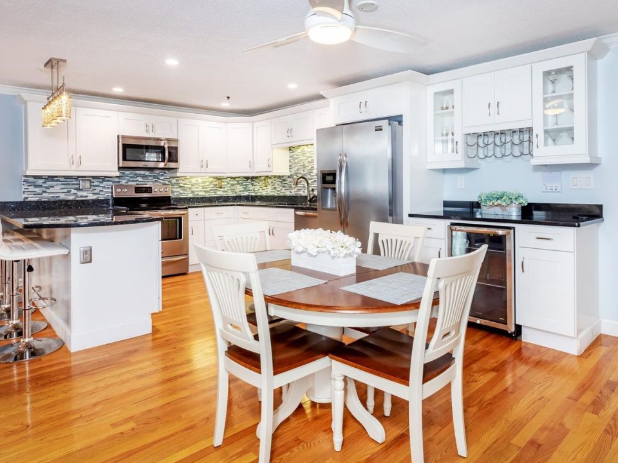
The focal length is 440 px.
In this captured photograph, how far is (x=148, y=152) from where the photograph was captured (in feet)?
18.7

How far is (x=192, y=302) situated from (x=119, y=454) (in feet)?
8.30

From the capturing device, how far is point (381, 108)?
163 inches

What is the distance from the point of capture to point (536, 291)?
10.1ft

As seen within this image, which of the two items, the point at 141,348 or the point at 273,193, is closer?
the point at 141,348

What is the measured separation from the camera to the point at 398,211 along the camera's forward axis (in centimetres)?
406

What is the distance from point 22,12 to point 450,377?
332cm

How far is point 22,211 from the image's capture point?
16.4ft

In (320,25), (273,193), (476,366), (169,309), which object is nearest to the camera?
(320,25)

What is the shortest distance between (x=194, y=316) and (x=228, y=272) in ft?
7.90

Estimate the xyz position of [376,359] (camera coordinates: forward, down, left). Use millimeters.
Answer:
(1800, 535, -282)

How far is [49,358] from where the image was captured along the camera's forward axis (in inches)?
121

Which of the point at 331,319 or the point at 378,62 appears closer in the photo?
the point at 331,319

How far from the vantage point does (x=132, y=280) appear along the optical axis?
11.4ft

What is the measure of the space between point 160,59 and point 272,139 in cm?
230

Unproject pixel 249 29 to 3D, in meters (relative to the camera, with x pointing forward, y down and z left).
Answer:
(3.14, -1.44, 0.42)

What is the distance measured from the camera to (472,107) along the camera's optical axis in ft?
12.2

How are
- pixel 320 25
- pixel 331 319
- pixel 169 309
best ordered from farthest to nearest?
pixel 169 309
pixel 320 25
pixel 331 319

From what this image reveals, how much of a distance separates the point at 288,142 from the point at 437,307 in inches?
169

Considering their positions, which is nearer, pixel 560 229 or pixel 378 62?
pixel 560 229

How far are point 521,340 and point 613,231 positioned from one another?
1103mm

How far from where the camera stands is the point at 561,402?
89.7 inches

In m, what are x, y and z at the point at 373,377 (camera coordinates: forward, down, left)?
(1.75, 0.59, -0.26)
